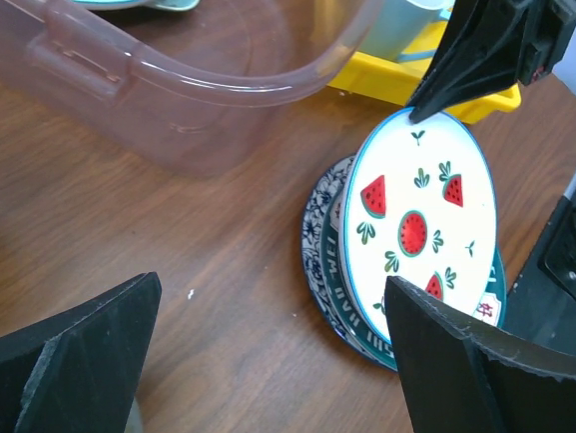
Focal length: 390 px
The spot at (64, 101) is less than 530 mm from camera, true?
yes
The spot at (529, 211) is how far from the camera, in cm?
47.7 cm
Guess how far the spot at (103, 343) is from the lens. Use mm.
103 mm
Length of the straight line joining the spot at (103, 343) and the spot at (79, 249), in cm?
22.1 cm
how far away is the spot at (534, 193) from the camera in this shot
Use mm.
493 mm
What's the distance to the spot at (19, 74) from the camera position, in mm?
294 mm
